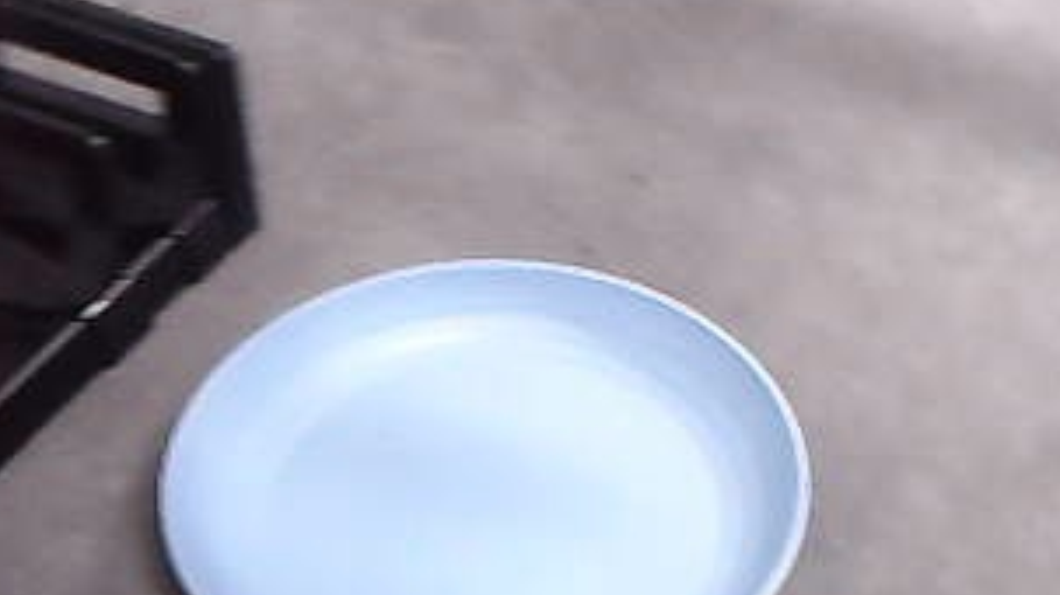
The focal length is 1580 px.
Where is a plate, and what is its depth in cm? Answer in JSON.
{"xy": [488, 495], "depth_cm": 52.5}
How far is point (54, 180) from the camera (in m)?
0.543
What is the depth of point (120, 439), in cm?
53.0
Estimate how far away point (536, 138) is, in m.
0.672
